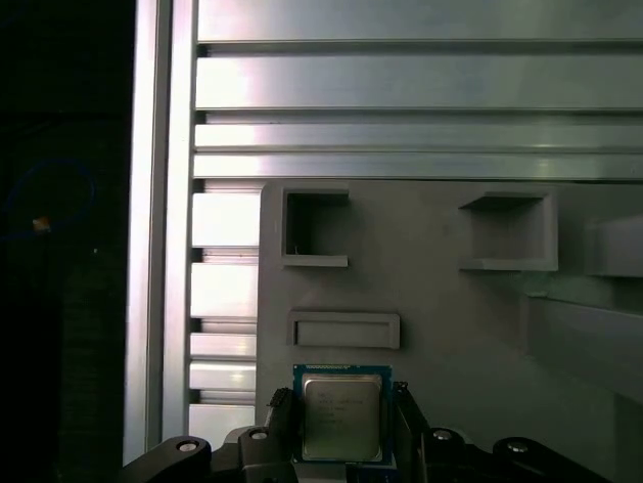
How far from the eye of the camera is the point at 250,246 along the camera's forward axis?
0.230 m

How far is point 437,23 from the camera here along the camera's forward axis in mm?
232

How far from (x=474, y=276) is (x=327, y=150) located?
0.107 meters

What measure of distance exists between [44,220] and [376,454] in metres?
1.269

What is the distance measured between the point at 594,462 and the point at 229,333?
0.209 m

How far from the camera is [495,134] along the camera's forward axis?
229 millimetres

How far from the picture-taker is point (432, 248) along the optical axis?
21.9 centimetres

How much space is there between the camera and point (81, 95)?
3.733 feet

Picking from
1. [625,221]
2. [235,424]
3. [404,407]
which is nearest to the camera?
[404,407]

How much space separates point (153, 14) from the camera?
0.781 feet

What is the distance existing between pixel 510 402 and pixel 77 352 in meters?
1.187

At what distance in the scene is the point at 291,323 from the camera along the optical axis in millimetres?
209

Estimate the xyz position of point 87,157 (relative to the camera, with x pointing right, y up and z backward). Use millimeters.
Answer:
(-659, 237, -1127)

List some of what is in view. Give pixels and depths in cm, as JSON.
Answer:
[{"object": "grey fixture block", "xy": [431, 302], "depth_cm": 21.8}]

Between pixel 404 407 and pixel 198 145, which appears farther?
pixel 198 145

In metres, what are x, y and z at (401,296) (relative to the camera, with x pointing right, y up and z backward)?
(0.043, -0.030, -0.218)

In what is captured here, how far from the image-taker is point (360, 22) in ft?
0.768

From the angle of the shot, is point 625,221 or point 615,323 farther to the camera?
point 625,221
